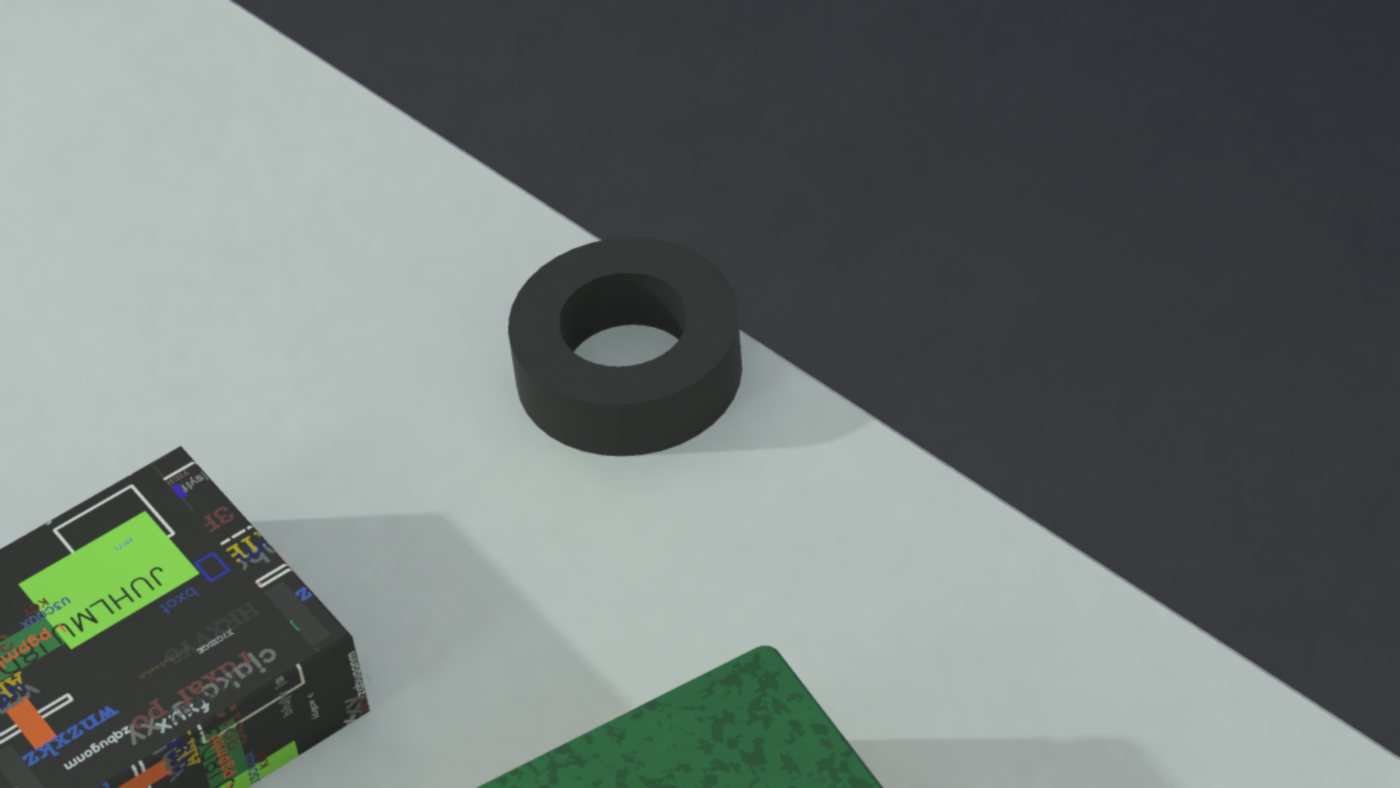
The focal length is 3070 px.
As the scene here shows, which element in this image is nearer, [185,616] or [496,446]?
[185,616]

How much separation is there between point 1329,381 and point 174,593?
1.29 meters

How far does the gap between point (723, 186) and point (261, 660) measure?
137.1cm

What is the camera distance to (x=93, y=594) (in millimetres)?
696

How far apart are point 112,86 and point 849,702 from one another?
0.30 meters

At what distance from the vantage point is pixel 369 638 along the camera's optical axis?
720 millimetres

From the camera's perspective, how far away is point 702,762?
646 millimetres

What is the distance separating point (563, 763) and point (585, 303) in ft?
0.53

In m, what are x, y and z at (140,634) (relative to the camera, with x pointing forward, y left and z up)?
(0.688, 0.125, -0.054)

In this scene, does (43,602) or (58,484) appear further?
(58,484)

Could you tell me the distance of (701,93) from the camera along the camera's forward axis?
6.877 ft

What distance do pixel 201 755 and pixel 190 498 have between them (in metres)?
0.07

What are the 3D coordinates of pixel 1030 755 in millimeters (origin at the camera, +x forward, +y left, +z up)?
(687, -74, -81)

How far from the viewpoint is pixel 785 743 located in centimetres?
64.8

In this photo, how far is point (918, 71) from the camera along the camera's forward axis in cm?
209.8

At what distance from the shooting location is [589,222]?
201.8 cm

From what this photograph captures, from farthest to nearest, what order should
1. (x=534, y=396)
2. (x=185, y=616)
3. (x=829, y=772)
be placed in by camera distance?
(x=534, y=396)
(x=185, y=616)
(x=829, y=772)

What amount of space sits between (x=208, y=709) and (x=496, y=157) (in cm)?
141.2

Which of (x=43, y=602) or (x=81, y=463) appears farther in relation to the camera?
(x=81, y=463)

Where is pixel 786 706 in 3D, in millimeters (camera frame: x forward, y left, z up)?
(655, -18, -67)

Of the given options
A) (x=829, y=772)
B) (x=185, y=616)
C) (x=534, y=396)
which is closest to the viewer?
(x=829, y=772)

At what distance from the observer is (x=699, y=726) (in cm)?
65.3

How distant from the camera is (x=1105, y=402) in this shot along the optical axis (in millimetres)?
1884
